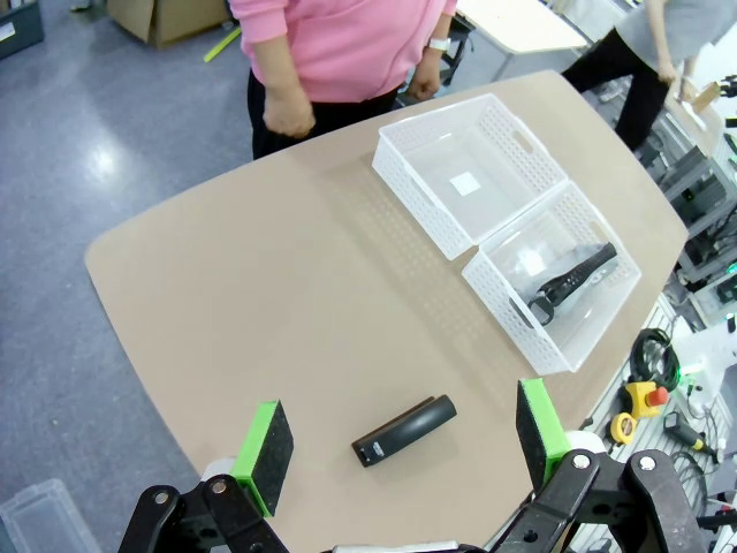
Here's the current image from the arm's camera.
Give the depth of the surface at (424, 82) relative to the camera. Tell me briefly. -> Maybe 34.9 in.
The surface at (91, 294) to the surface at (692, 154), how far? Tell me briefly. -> Around 128.5 in, point to point.
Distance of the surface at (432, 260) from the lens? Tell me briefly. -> 23.3 in, roughly.
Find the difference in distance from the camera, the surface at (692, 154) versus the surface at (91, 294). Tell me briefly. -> 30.5 in more distance.
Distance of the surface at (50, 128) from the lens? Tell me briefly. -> Looks like 56.1 in.
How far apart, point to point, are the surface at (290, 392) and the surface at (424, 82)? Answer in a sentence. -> That's roughly 29.9 in.
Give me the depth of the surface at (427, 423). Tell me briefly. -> Somewhere near 17.4 in.
